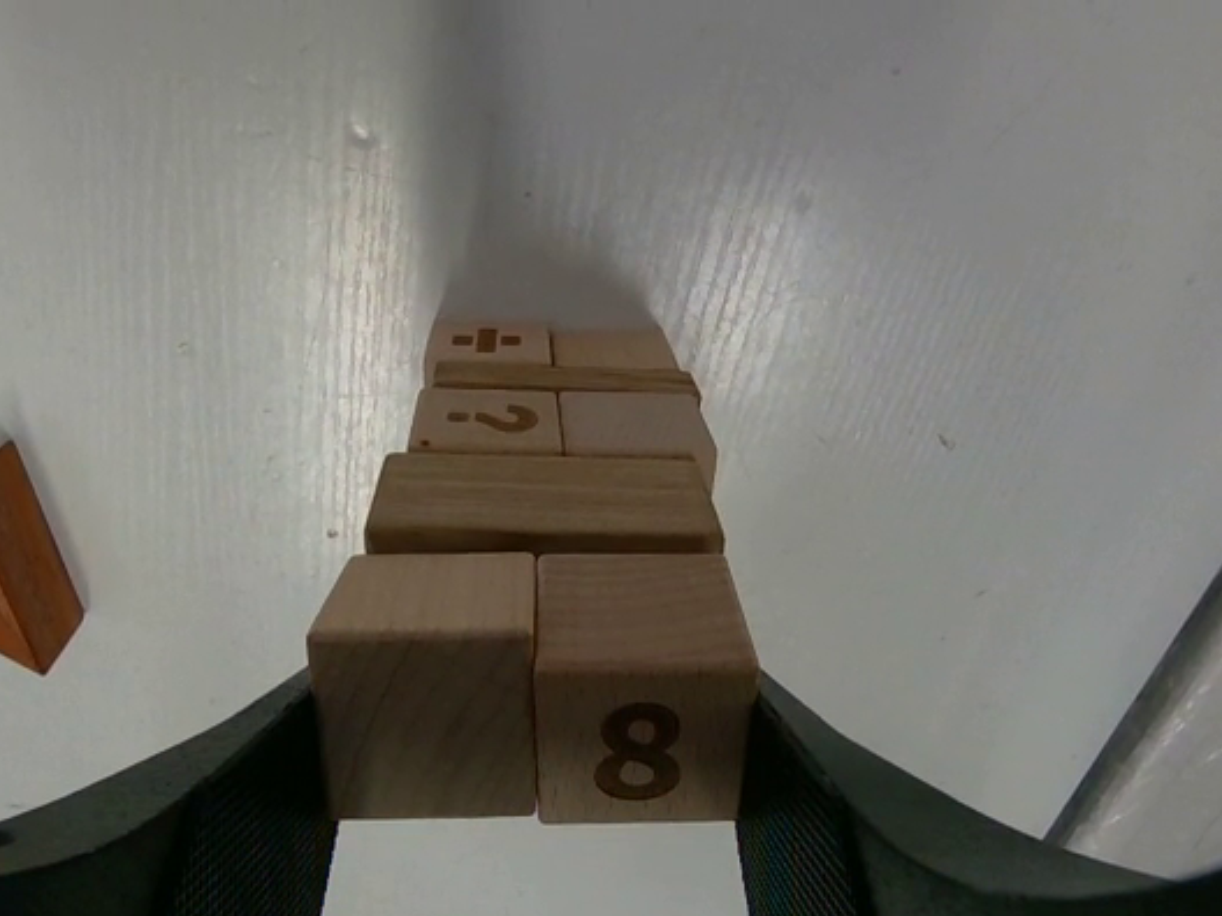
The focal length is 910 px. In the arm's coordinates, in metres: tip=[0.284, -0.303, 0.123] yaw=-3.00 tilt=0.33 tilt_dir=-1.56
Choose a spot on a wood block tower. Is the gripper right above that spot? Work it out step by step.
Wood block tower: at (536, 636)
Spot straight below the gripper: (540, 670)
Offset right in the picture ≈ -0.001 m
Offset up in the picture ≈ 0.017 m
Picture right, in the arm's axes = (cos(yaw), sin(yaw)) = (cos(-3.00), sin(-3.00)) = (-0.990, -0.141)
Picture up, in the arm's axes = (-sin(yaw), cos(yaw)) = (0.141, -0.990)
Move = offset right * picture right + offset up * picture up = -0.001 * (-0.990, -0.141) + 0.017 * (0.141, -0.990) = (0.003, -0.017) m
New position = tip + move = (0.284, -0.303) + (0.003, -0.017) = (0.287, -0.320) m
Distance to move = sqrt(0.003^2 + (-0.017)^2) = 0.017 m
Lined up (within 0.02 m)? 0.017 < 0.02, so yes
